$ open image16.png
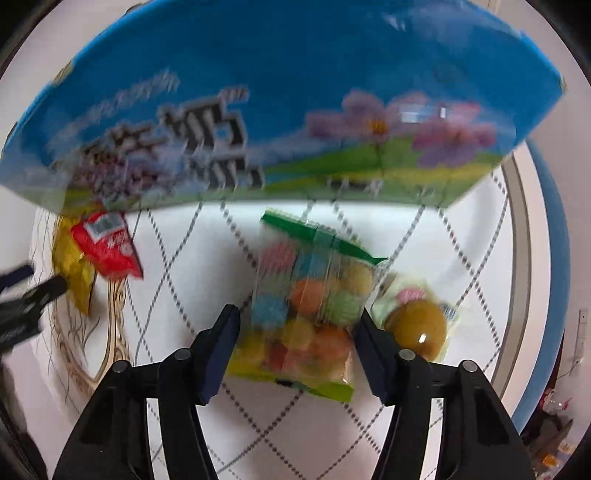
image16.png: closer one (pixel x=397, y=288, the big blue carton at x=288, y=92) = The big blue carton at x=288, y=92
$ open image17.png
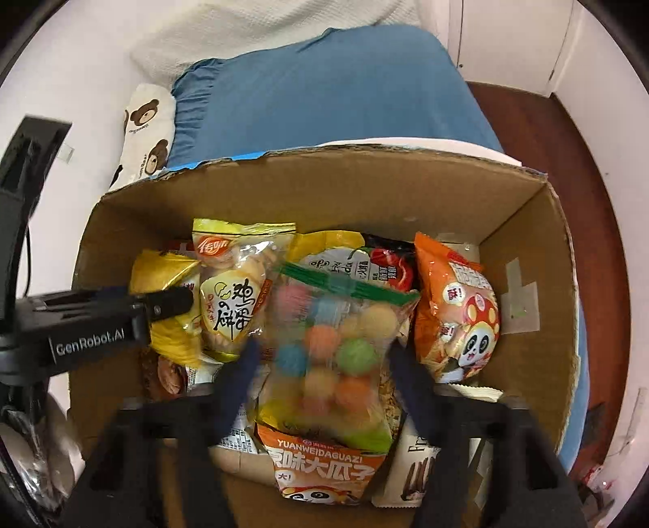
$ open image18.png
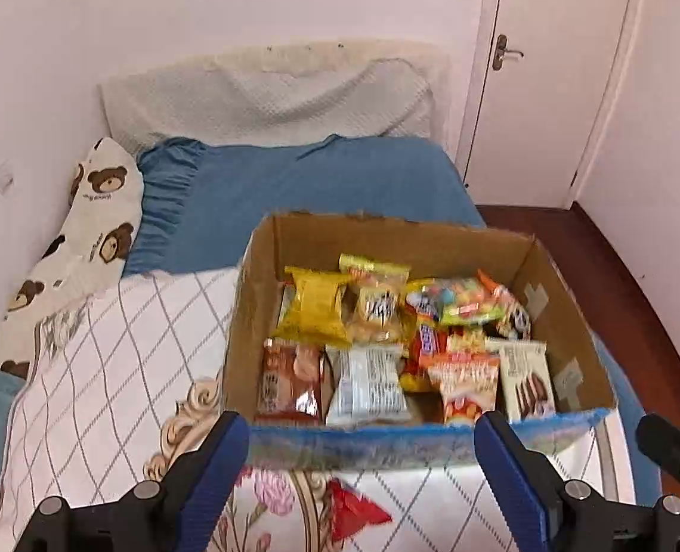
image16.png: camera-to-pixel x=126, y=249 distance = 14.1 cm
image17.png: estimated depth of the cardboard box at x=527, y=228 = 11.8 cm
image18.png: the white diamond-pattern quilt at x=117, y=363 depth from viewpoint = 39.2 cm
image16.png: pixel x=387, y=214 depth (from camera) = 12.1 cm
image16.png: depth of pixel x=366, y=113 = 6.5 cm
